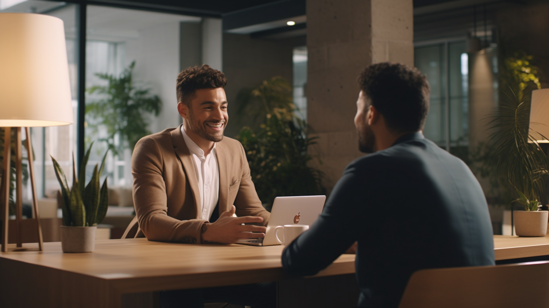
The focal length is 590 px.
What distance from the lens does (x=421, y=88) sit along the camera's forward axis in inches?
63.5

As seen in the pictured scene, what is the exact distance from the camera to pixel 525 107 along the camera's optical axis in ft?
9.97

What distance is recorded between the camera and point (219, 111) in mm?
2801

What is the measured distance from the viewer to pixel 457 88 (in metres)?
8.62

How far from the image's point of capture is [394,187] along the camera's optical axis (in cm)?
146

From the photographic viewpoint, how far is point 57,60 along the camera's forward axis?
6.73ft

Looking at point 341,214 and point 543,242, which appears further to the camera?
point 543,242

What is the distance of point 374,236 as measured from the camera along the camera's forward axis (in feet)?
4.87

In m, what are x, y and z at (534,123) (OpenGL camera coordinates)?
(1.25, 0.15, -2.87)

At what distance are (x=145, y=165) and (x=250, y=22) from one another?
485 centimetres

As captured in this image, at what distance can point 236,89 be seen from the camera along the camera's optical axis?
804 cm

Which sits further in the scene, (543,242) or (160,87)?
(160,87)

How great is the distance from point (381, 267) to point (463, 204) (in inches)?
10.7

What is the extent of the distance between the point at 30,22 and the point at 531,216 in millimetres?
2138

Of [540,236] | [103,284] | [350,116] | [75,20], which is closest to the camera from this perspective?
[103,284]

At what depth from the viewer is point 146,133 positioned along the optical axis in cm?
873

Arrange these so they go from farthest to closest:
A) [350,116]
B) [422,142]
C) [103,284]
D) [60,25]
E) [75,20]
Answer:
[75,20]
[350,116]
[60,25]
[422,142]
[103,284]

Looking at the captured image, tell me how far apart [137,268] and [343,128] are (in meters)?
2.77

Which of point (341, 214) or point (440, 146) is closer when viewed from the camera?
point (341, 214)

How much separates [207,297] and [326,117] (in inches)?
81.8

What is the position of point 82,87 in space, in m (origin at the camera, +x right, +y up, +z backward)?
(-2.12, 0.74, -6.56)

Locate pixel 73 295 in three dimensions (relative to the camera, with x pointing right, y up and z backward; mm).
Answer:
(-497, -350, -1470)

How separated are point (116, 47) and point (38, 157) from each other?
247 cm
